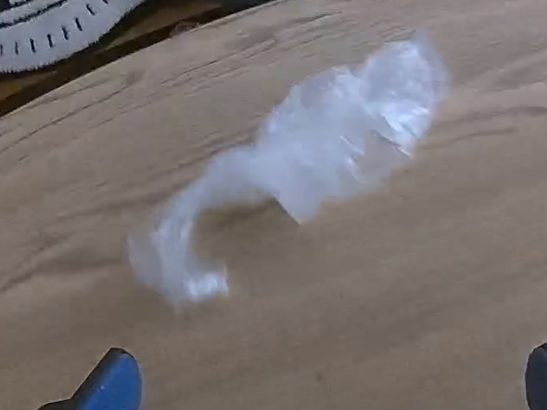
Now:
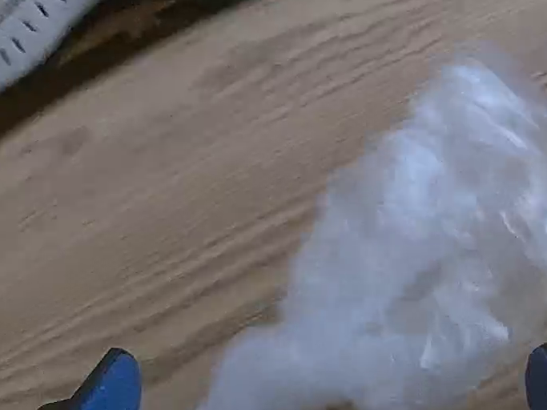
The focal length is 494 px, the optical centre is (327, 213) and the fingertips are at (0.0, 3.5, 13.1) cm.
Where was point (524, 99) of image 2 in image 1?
[453, 86]
